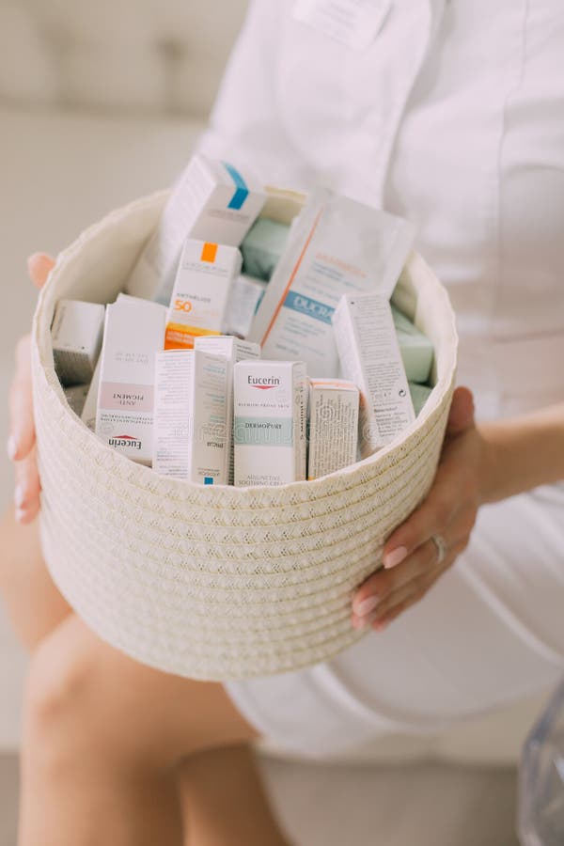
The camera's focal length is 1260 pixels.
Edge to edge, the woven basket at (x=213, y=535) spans 25 cm.
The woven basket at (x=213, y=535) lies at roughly 70 cm from the camera.
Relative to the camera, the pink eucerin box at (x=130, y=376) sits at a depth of 76 cm.
